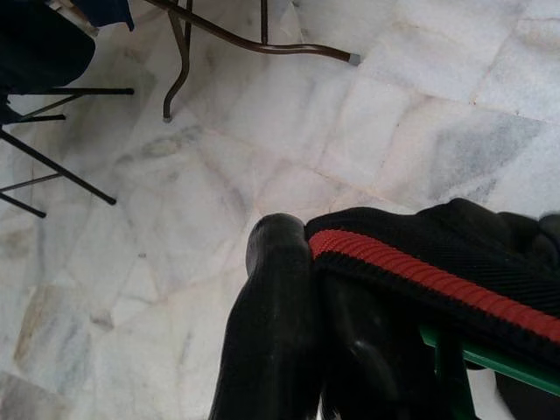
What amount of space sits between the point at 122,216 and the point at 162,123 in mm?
323

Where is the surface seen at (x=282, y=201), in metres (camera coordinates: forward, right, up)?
(0.869, -0.003, 0.019)

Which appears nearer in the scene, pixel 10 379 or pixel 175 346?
pixel 175 346

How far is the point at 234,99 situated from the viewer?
1.012 metres

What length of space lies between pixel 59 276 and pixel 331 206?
0.988 metres

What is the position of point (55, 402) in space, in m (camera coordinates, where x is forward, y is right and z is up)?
(1.066, -0.692, -0.588)

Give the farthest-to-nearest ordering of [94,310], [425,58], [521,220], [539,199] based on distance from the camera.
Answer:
[94,310], [425,58], [539,199], [521,220]

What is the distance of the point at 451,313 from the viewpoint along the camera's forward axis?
59 millimetres

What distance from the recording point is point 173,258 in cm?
98.6

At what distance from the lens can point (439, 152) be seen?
2.382 ft

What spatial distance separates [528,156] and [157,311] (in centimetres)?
94.6

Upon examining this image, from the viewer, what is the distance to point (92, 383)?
101.7 centimetres

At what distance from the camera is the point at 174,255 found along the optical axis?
3.238 ft

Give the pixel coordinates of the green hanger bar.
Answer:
[491,360]

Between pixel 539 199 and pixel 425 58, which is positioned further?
pixel 425 58

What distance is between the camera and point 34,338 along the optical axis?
119.0 centimetres

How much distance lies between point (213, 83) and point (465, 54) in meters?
0.681

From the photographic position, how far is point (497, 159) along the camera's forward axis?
0.674m
